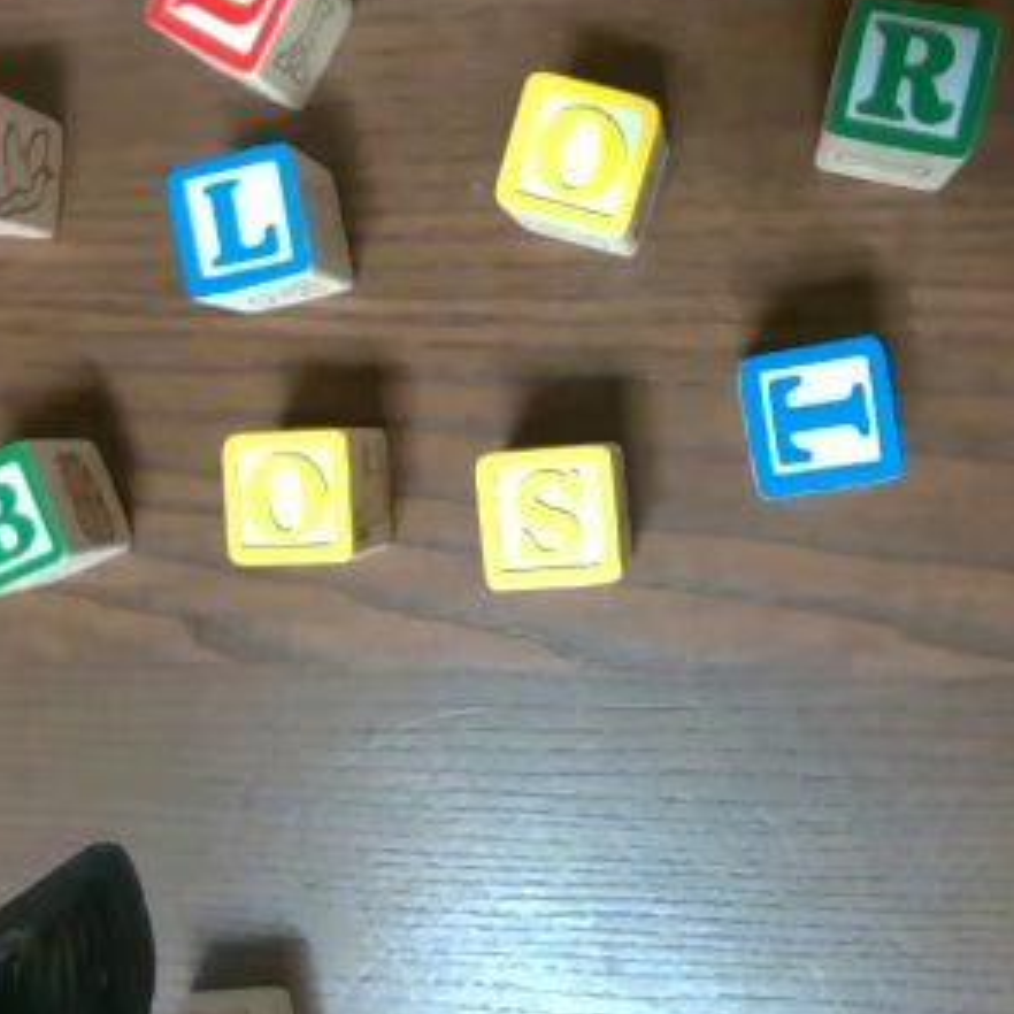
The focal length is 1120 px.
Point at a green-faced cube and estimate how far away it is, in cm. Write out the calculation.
Position in the image: (915, 56)
Edge pixels: (835, 78), (984, 108)
Apparent size = √((984 - 835)² + (108 - 78)²) = 152 px
True size ≈ 3.1 cm
Distance = focal length × true size / apparent size = 1120 × 3.1 / 152 = 22.8 cm
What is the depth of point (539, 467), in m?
0.24
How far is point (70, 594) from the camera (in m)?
0.29
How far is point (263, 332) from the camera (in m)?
0.28
